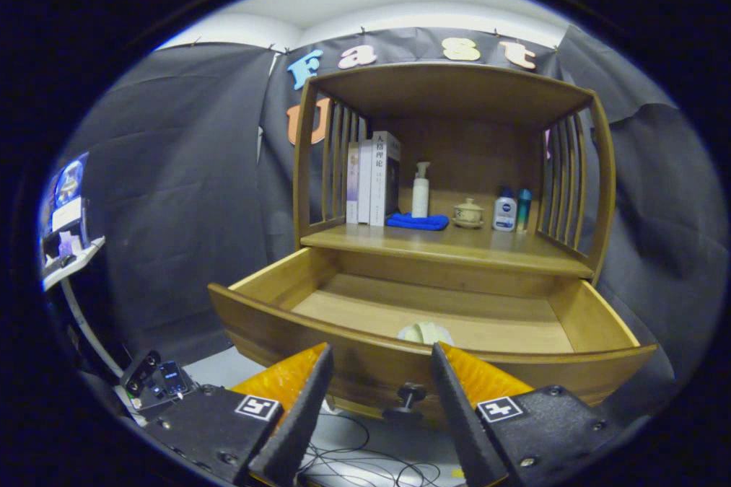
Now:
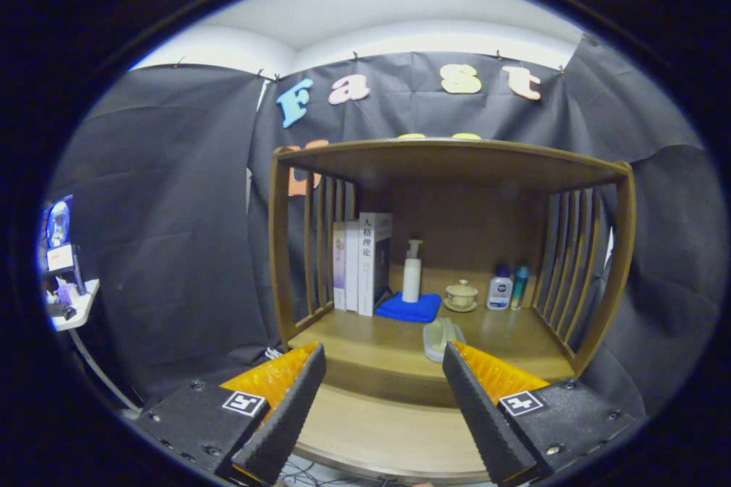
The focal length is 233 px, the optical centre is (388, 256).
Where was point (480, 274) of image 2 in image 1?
[486, 196]
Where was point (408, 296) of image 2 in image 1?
[417, 212]
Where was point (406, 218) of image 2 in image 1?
[413, 146]
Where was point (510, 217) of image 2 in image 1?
[508, 147]
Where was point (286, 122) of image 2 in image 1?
[297, 85]
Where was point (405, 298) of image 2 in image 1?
[414, 214]
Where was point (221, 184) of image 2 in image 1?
[234, 138]
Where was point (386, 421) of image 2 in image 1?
[400, 322]
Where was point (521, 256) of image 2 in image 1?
[522, 182]
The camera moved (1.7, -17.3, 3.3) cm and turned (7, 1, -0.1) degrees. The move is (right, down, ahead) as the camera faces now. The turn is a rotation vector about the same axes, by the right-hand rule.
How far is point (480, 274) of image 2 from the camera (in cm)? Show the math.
In image 1: (486, 196)
Lens distortion: too large to triangulate
Estimated depth ≈ 59.7 cm
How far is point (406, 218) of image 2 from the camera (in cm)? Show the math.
In image 1: (413, 146)
Lens distortion: too large to triangulate
Estimated depth ≈ 62.1 cm
